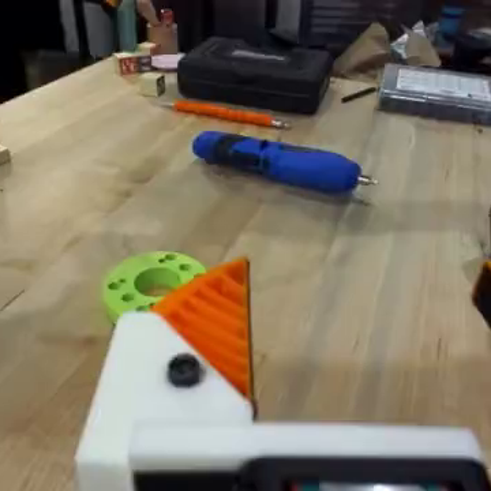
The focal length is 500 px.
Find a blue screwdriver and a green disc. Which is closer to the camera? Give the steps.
Blue screwdriver: pixel (315, 169), depth ≈ 55.3 cm
Green disc: pixel (152, 273), depth ≈ 41.6 cm
Comparison: 41.6 < 55.3
Closer: green disc
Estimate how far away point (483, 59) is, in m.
1.20
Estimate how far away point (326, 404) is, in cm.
34.0
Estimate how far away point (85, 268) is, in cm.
44.3
